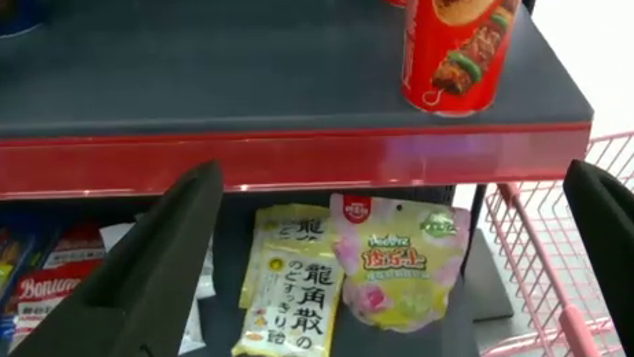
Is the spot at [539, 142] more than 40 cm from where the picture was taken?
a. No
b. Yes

a

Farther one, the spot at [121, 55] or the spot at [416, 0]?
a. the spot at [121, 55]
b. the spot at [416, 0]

a

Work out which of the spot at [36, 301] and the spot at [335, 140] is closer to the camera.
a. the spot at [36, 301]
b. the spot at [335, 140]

b

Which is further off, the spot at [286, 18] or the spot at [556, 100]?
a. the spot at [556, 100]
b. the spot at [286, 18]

b

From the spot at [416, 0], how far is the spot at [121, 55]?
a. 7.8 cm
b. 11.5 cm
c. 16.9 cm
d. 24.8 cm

d

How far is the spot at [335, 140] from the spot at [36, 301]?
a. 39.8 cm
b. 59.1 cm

b

